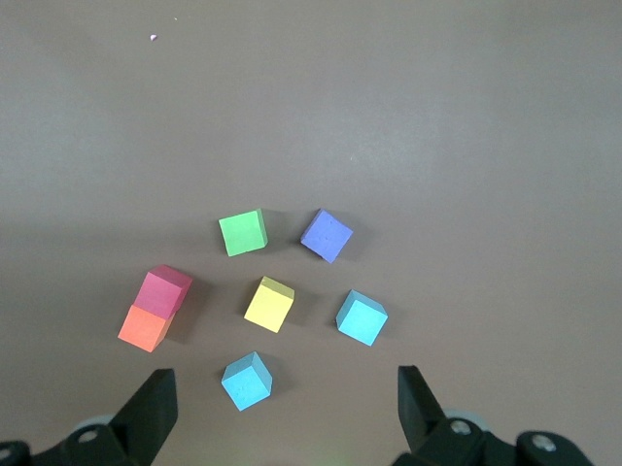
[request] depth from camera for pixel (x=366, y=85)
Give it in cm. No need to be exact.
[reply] 61 cm
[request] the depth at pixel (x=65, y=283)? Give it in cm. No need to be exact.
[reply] 65 cm
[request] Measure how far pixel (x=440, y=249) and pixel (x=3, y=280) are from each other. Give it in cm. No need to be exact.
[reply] 76 cm
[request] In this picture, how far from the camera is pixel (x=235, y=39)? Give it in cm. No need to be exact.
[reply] 59 cm
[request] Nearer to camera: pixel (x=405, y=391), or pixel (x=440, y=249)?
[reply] pixel (x=405, y=391)
